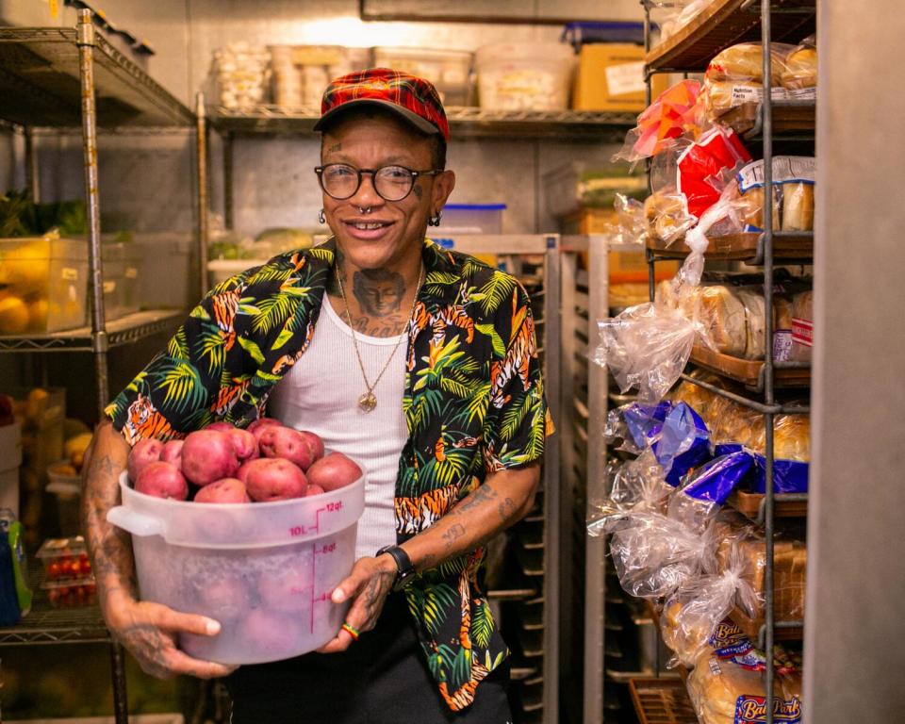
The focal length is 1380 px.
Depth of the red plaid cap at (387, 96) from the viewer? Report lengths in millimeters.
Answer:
Around 1683 millimeters.
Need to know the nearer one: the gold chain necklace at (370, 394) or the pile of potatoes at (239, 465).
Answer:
The pile of potatoes.
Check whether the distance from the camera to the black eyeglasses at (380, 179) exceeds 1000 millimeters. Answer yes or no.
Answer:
Yes.
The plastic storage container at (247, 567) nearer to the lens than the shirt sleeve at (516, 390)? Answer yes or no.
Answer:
Yes.
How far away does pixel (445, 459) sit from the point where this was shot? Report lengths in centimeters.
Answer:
Around 174.0 centimeters.
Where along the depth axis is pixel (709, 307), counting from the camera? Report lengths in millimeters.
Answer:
Around 1707 millimeters.
